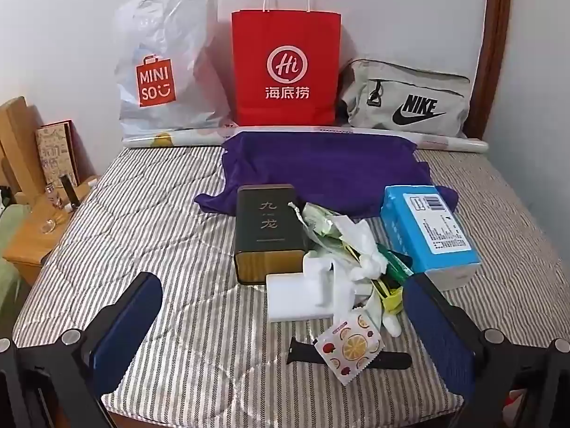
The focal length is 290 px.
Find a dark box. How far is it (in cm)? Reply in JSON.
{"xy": [270, 238], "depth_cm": 31.5}
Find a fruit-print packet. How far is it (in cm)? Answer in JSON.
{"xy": [351, 343], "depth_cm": 25.7}
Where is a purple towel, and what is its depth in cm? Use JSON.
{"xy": [341, 172], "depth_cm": 52.7}
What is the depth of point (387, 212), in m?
0.408
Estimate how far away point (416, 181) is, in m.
0.474
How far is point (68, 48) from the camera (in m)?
0.575
